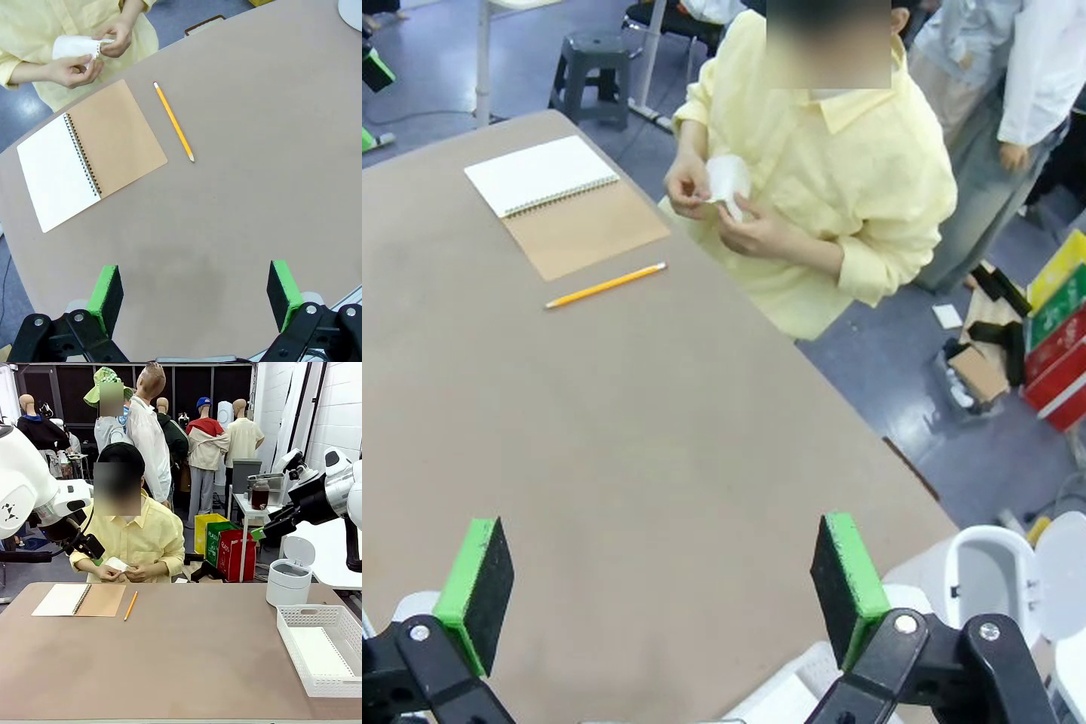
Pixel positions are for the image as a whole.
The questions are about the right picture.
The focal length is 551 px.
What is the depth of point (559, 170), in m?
0.82
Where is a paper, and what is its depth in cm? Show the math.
Location: (726, 183)
Opposite edges: (708, 187), (750, 186)
Size in pixels = √((750 - 708)² + (187 - 186)²) = 42 px
True size ≈ 6.6 cm
Distance from the camera = focal length · true size / size in pixels = 551 · 6.6 / 42 = 86.6 cm
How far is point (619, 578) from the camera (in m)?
0.51
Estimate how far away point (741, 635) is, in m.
0.50
